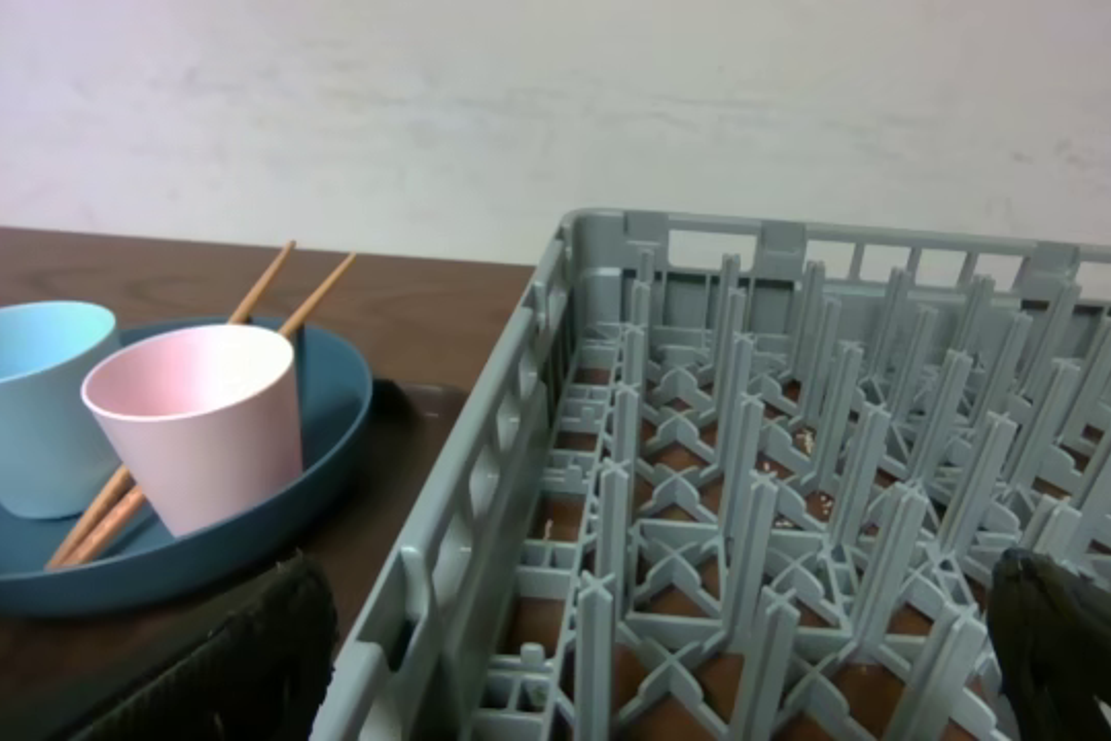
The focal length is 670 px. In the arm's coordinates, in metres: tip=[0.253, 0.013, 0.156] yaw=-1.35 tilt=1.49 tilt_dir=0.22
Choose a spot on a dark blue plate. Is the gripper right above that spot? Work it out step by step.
Dark blue plate: at (151, 567)
Going straight down, the gripper lands: below the image
Gap right in the image: about -0.184 m
Gap up in the image: about 0.112 m
Image right, in the arm's axes = (cos(yaw), sin(yaw)) = (cos(-1.35), sin(-1.35)) = (0.219, -0.976)
Image up, in the arm's axes = (-sin(yaw), cos(yaw)) = (0.976, 0.219)
Move = gap right * image right + gap up * image up = -0.184 * (0.219, -0.976) + 0.112 * (0.976, 0.219) = (0.069, 0.204) m
Target = tip + move = (0.253, 0.013) + (0.069, 0.204) = (0.322, 0.217) m
Distance to move = sqrt(0.069^2 + 0.204^2) = 0.215 m
Lined up (within 0.02 m)? 0.215 >= 0.02, so no
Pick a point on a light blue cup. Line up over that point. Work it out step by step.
Light blue cup: at (56, 336)
Going straight down, the gripper lands: below the image
Gap right in the image: about -0.280 m
Gap up in the image: about 0.212 m
Image right, in the arm's axes = (cos(yaw), sin(yaw)) = (cos(-1.35), sin(-1.35)) = (0.219, -0.976)
Image up, in the arm's axes = (-sin(yaw), cos(yaw)) = (0.976, 0.219)
Move = gap right * image right + gap up * image up = -0.280 * (0.219, -0.976) + 0.212 * (0.976, 0.219) = (0.146, 0.320) m
Target = tip + move = (0.253, 0.013) + (0.146, 0.320) = (0.399, 0.333) m
Distance to move = sqrt(0.146^2 + 0.320^2) = 0.352 m
Lined up to begin with (within 0.02 m)? 0.352 >= 0.02, so no
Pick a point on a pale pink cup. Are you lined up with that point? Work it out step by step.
Pale pink cup: at (188, 394)
Going straight down, the gripper lands: below the image
Gap right in the image: about -0.210 m
Gap up in the image: about 0.190 m
Image right, in the arm's axes = (cos(yaw), sin(yaw)) = (cos(-1.35), sin(-1.35)) = (0.219, -0.976)
Image up, in the arm's axes = (-sin(yaw), cos(yaw)) = (0.976, 0.219)
Move = gap right * image right + gap up * image up = -0.210 * (0.219, -0.976) + 0.190 * (0.976, 0.219) = (0.139, 0.247) m
Target = tip + move = (0.253, 0.013) + (0.139, 0.247) = (0.392, 0.260) m
Distance to move = sqrt(0.139^2 + 0.247^2) = 0.283 m
Lined up (within 0.02 m)? 0.283 >= 0.02, so no
